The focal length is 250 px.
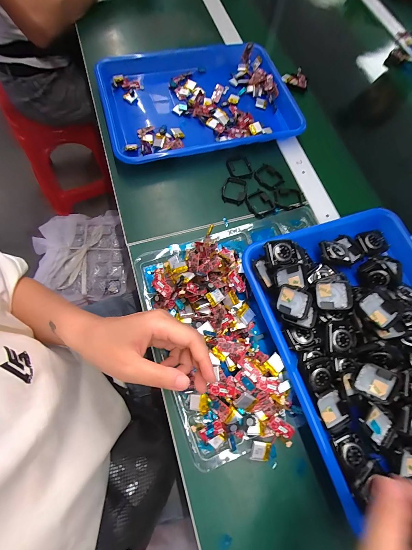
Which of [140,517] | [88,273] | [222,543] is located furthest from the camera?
[88,273]

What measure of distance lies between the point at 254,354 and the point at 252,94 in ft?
1.524

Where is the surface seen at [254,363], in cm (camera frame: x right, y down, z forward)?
(5.7, 10.3, 28.9)

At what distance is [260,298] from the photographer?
0.303 m

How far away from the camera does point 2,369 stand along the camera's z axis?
0.201m

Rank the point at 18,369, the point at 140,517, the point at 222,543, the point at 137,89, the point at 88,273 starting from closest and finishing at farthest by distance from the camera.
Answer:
the point at 18,369, the point at 222,543, the point at 140,517, the point at 137,89, the point at 88,273

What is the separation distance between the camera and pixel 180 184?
0.406m

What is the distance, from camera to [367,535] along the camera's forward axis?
18.2 centimetres

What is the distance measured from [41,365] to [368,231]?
0.442 m

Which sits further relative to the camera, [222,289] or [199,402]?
[222,289]

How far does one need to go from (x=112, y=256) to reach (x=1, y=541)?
0.797m

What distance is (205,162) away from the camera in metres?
0.424

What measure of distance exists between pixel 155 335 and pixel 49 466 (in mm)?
146

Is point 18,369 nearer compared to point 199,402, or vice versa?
point 18,369

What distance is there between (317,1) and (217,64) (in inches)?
27.53

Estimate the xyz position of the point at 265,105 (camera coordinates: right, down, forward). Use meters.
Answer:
(0.111, -0.316, 0.463)

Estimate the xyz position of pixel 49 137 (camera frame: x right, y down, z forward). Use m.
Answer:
(-0.629, -0.552, 0.998)

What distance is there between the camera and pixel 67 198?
1315 millimetres

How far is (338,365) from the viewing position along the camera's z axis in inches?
11.76

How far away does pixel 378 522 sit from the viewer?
18.5 cm

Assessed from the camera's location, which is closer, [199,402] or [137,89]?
[199,402]

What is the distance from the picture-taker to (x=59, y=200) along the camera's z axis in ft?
4.356

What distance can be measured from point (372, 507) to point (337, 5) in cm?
135.2
